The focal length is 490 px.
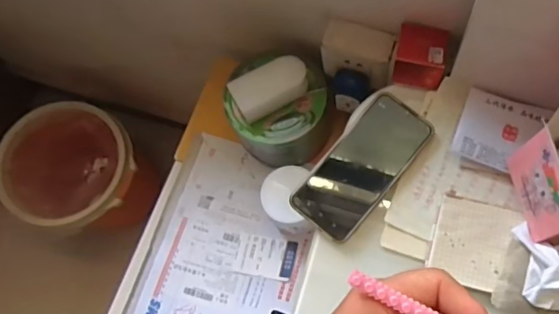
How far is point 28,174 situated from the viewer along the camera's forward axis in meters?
1.099

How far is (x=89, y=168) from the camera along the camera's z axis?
4.095 ft

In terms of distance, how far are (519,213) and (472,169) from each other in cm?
6.7

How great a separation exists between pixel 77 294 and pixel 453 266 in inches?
47.67

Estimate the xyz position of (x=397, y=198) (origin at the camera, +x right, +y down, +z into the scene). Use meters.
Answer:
(0.127, 0.045, 0.511)

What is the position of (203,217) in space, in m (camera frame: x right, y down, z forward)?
(-0.102, 0.085, 0.719)

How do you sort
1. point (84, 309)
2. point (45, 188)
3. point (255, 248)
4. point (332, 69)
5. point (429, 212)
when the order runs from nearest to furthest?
point (429, 212)
point (332, 69)
point (255, 248)
point (45, 188)
point (84, 309)

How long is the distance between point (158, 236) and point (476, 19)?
0.507 m

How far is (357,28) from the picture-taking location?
58.3cm

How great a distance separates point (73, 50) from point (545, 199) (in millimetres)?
1051

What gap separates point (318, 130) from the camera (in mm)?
682

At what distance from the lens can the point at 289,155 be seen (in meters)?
0.694

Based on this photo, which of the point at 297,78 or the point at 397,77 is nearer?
the point at 397,77

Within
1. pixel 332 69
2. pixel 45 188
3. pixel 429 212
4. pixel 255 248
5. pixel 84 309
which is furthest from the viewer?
pixel 84 309

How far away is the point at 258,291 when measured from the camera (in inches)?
26.63

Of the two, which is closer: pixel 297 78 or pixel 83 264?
pixel 297 78

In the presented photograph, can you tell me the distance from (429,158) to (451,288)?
30.0 centimetres

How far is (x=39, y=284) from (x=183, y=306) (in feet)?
2.904

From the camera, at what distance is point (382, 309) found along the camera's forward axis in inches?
9.35

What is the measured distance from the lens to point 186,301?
69.3cm

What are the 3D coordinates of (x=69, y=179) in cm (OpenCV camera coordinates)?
(-44.2, 5.0, 115.0)

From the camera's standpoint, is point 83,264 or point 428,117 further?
point 83,264

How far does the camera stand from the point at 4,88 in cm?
136.5
